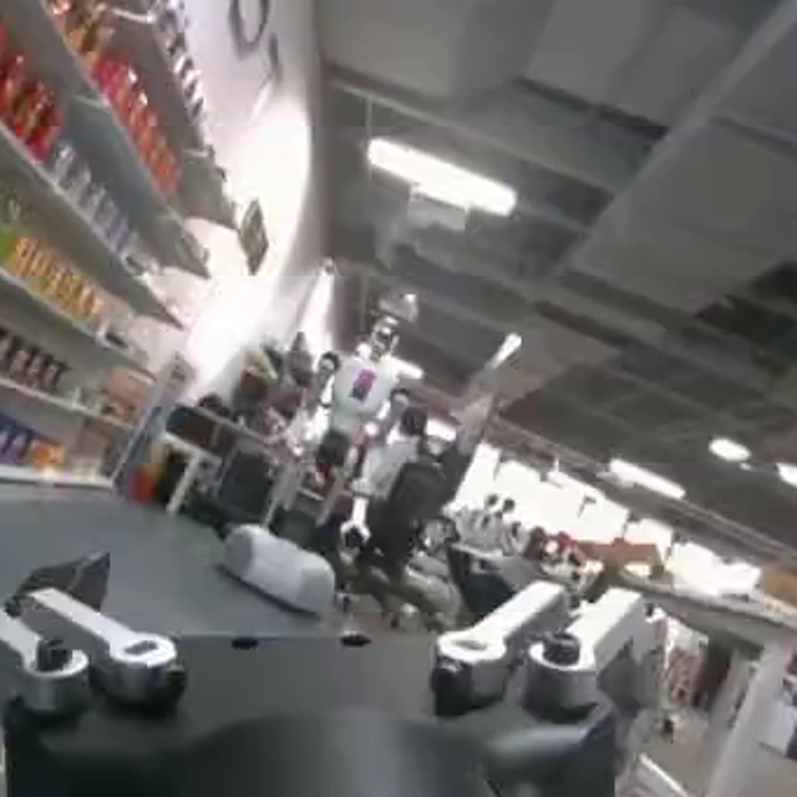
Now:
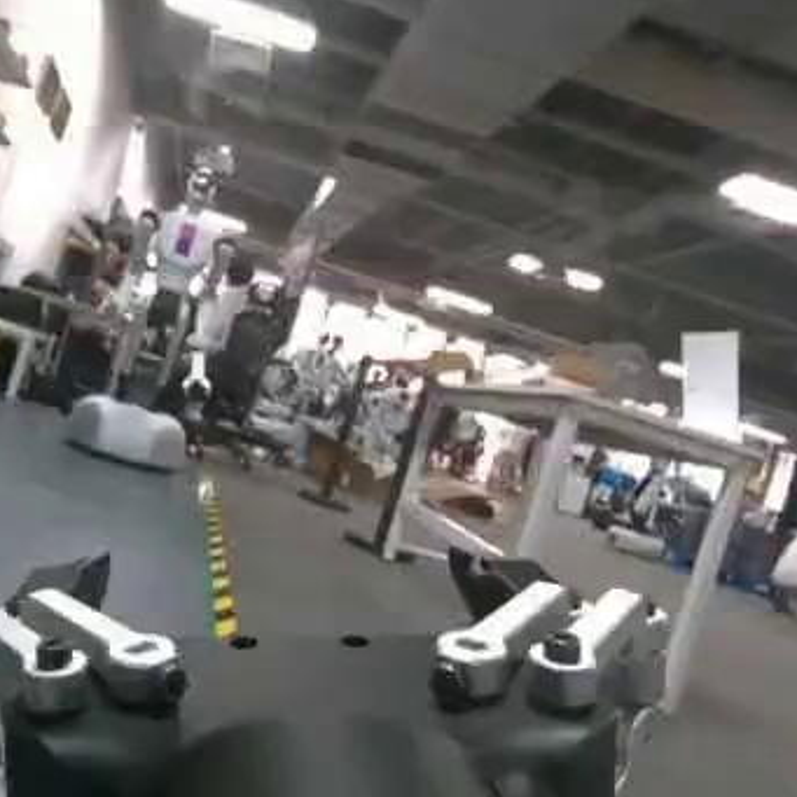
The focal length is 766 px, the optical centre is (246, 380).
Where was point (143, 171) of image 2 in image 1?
[327, 311]
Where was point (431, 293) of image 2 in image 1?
[615, 467]
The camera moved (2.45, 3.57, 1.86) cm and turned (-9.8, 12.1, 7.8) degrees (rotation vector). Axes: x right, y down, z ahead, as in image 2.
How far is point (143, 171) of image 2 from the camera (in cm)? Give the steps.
Match in image 1: (327, 311)
Lens distortion: small
Corrected for the turn = (327, 311) rotated by (9.8, -12.1, -7.8) degrees = (145, 176)
Shift in y = 176 - 171 = 5 px, too small to triangulate
Estimated depth ≈ 624.3 cm
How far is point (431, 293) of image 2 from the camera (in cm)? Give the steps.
Match in image 1: (615, 467)
Lens distortion: small
Corrected for the turn = (615, 467) rotated by (9.8, -12.1, -7.8) degrees = (431, 297)
Shift in y = 297 - 293 = 4 px, too small to triangulate
Estimated depth ≈ 622.9 cm
